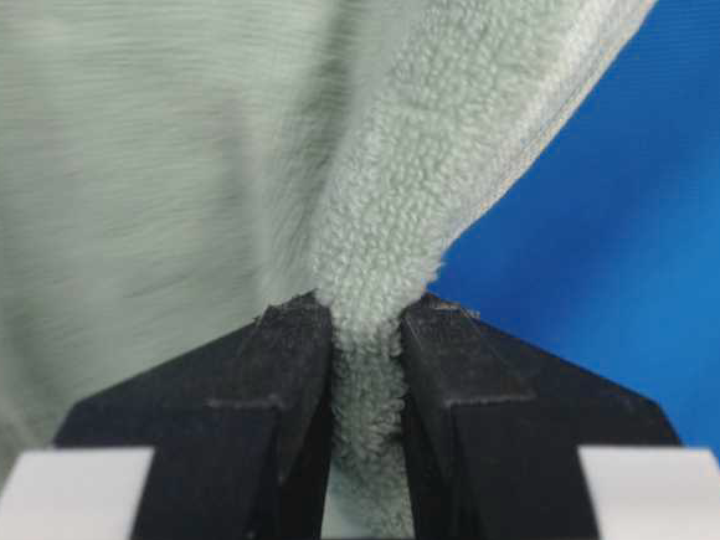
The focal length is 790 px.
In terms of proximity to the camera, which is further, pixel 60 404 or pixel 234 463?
pixel 60 404

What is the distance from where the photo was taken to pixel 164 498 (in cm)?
7.4

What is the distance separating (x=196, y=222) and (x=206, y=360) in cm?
11.8

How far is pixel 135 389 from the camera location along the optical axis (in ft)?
0.315

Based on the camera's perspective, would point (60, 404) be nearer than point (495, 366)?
No

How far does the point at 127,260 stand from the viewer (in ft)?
0.743

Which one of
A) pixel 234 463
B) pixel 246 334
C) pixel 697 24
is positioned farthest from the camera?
pixel 697 24

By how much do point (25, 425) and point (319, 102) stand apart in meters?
0.139

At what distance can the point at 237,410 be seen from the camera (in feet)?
0.299

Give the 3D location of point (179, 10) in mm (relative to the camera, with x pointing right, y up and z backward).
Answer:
(-46, 67, -202)

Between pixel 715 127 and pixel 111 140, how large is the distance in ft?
0.511

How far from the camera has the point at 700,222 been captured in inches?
7.69

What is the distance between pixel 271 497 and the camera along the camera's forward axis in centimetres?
8.4

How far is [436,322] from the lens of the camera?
128mm

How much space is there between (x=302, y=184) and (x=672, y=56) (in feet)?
0.315

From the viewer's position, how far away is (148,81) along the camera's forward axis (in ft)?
0.686

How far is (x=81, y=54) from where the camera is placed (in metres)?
0.210

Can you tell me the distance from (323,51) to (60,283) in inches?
4.06

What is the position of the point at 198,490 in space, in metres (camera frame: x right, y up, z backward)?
(-0.015, -0.021, -0.075)

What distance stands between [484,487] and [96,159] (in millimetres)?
173

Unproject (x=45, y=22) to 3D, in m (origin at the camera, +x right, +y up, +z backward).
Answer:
(-0.084, 0.066, -0.210)

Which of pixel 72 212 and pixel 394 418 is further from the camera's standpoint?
pixel 72 212

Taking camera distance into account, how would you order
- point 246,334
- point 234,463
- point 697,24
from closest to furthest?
1. point 234,463
2. point 246,334
3. point 697,24
